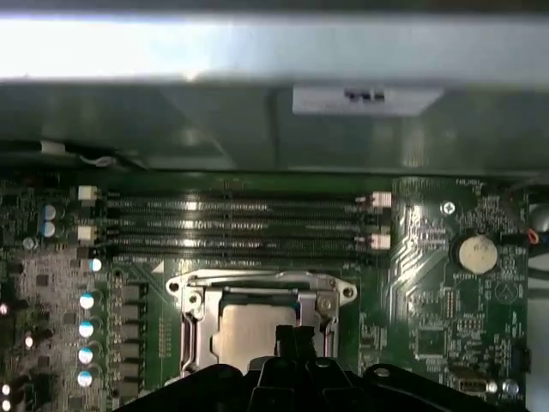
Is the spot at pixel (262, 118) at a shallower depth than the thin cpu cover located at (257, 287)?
yes
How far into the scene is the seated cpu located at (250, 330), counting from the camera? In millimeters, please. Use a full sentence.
In camera coordinates, the seated cpu located at (250, 330) has a depth of 176 mm.
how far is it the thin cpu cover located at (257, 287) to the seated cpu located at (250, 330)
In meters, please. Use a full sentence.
The direct distance between the thin cpu cover located at (257, 287) and the seated cpu located at (250, 330) works out to 0.022 m.
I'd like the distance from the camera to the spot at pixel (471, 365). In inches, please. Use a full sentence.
The spot at pixel (471, 365) is at a depth of 7.1 in.
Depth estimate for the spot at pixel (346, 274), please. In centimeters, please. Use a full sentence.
In this image, the depth of the spot at pixel (346, 274) is roughly 18.2 cm.
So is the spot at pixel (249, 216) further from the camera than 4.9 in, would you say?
yes
